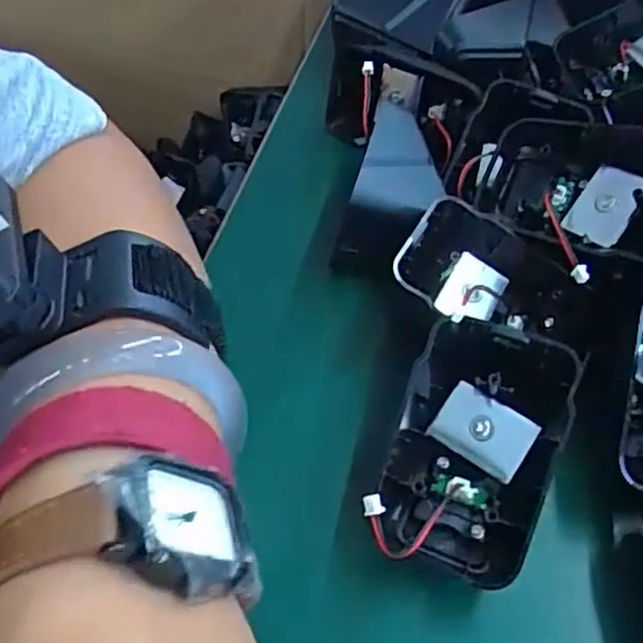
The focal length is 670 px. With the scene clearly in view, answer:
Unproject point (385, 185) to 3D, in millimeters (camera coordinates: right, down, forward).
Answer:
(23, -49, 238)

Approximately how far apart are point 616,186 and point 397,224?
76 mm

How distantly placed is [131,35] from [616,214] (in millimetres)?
555

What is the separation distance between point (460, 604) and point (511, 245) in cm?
11.7

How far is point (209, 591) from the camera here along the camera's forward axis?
0.123 m

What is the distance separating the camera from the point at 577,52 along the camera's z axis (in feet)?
0.937

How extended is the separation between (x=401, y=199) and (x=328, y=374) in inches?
2.67

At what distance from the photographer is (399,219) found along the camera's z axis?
0.239m

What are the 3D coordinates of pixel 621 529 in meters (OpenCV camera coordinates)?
(0.091, 0.063, 0.203)

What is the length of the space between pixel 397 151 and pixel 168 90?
494 mm

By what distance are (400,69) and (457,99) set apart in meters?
0.030

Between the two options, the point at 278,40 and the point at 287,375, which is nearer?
the point at 287,375

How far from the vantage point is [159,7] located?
2.014 ft

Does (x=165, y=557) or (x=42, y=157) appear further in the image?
(x=42, y=157)

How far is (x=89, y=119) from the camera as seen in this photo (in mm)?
231

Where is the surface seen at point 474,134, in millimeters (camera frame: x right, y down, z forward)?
(61, -74, 261)

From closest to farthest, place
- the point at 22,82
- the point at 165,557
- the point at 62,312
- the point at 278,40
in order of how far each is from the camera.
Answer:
1. the point at 165,557
2. the point at 62,312
3. the point at 22,82
4. the point at 278,40

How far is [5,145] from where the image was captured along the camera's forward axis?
0.680ft

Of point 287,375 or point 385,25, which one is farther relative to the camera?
point 385,25

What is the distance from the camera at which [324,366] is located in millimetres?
236

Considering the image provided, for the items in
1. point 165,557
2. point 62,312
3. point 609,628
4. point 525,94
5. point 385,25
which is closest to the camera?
point 165,557

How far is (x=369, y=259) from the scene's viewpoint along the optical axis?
0.826ft

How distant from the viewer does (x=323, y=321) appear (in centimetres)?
25.1
